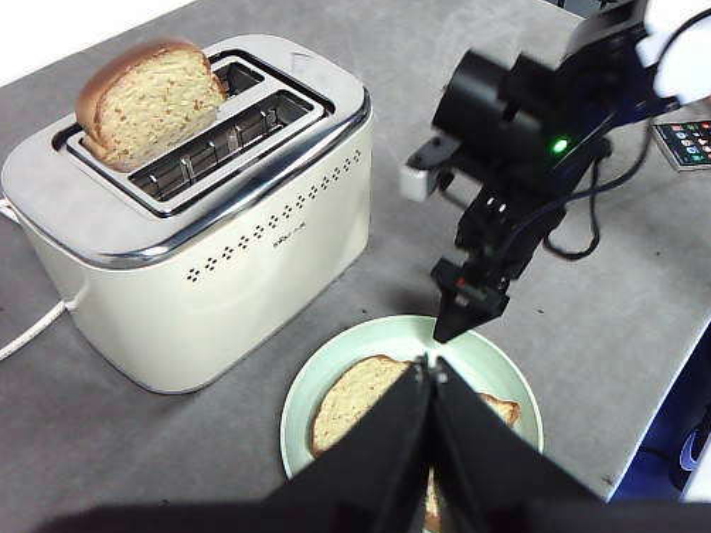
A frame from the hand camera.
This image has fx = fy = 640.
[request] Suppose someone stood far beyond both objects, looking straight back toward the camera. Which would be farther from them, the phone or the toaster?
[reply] The toaster
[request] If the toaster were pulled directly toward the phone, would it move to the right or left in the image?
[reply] Right
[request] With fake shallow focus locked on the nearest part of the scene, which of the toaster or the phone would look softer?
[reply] The phone
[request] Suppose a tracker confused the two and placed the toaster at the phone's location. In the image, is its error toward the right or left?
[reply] Right
